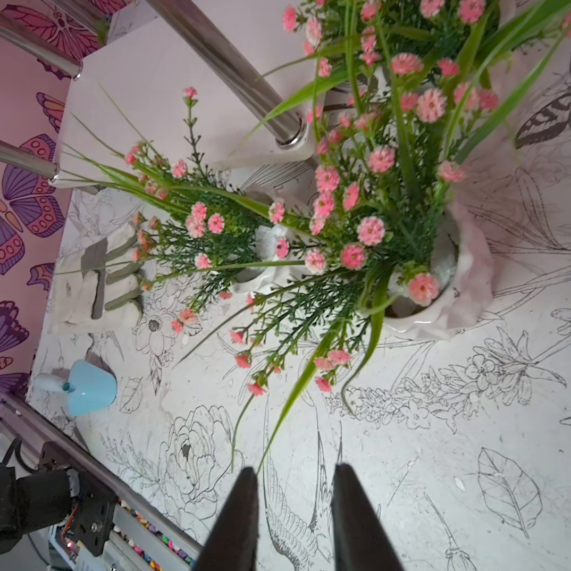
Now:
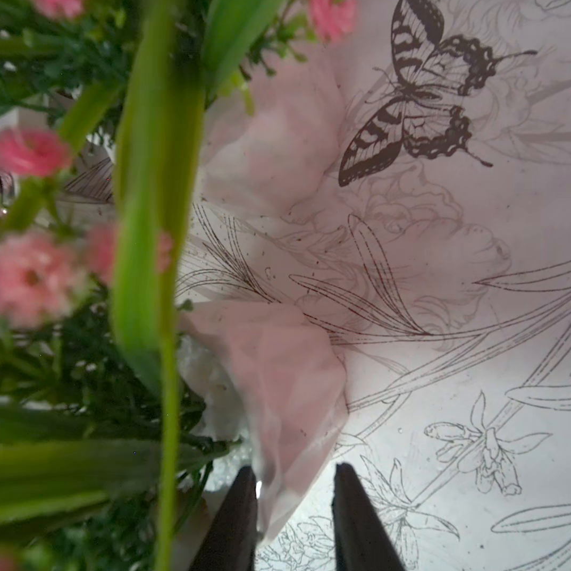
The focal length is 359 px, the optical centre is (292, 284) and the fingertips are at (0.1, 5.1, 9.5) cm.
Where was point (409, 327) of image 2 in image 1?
[550, 244]
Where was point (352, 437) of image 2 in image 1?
[493, 314]
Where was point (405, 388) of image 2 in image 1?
[540, 284]
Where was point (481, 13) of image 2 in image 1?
out of view
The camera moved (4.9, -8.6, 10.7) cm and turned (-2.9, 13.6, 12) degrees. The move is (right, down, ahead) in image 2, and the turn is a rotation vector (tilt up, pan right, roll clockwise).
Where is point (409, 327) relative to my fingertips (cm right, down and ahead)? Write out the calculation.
Match in image 1: (550, 244)
Lens distortion: small
Corrected for the turn = (550, 244) rotated by (2.9, -13.6, -12) degrees = (427, 193)
Shift in y = 193 - 327 = -134 px
Pixels from centre = 193 - 284 = -91 px
Depth = (focal length · move down - pixels from centre · move ahead) / shift = (359 · (-8.6) - (-91) · 10.7) / (-134) = (-3087.4 - (-973.7)) / (-134) = -2113.7 / (-134) = 15.8 cm
Right of the camera = (x - centre x) · depth / focal length = (409 - 292) · 15.8 / 359 = 5.1 cm
Down from the camera = (y - centre y) · depth / focal length = (327 - 284) · 15.8 / 359 = 1.9 cm
Offset = (right, down, depth) - fingertips = (5.1, 1.9, 15.8) - (0.1, 5.1, 9.5) = (5.0, -3.2, 6.3) cm
Would the fingertips close on that exact spot? no
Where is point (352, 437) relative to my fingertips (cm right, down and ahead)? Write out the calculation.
Match in image 1: (493, 314)
Lens distortion: small
Corrected for the turn = (493, 314) rotated by (2.9, -13.6, -12) degrees = (393, 264)
Shift in y = 264 - 437 = -173 px
Pixels from centre = 264 - 284 = -20 px
Depth = (focal length · move down - pixels from centre · move ahead) / shift = (359 · (-8.6) - (-20) · 10.7) / (-173) = (-3087.4 - (-214)) / (-173) = -2873.4 / (-173) = 16.6 cm
Right of the camera ≈ 2.8 cm
Down from the camera ≈ 6.6 cm
Offset = (right, down, depth) - fingertips = (2.8, 6.6, 16.6) - (0.1, 5.1, 9.5) = (2.7, 1.5, 7.1) cm
Would the fingertips close on that exact spot? no
